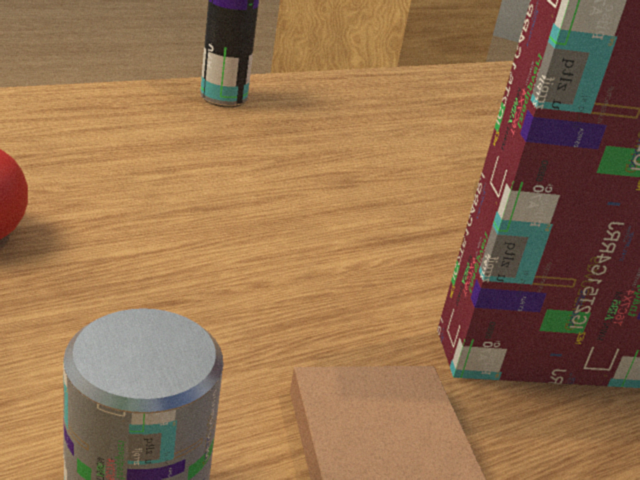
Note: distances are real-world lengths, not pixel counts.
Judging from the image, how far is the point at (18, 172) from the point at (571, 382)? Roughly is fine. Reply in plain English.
It comes to 431 mm.

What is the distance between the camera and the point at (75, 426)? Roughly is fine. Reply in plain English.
388 mm, roughly.

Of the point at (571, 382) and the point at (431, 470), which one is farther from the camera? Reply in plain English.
That would be the point at (571, 382).

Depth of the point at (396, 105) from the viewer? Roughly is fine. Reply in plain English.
It's 1017 mm away.

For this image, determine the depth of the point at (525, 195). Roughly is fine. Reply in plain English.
The point at (525, 195) sits about 517 mm away.

